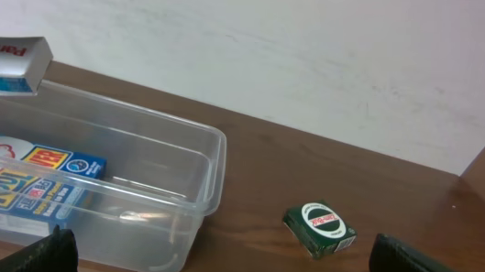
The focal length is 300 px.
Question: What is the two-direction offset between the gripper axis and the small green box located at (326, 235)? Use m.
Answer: Move 0.117 m right and 0.161 m down.

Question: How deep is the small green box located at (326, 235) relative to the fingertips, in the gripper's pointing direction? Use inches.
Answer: Something like 7.7 in.

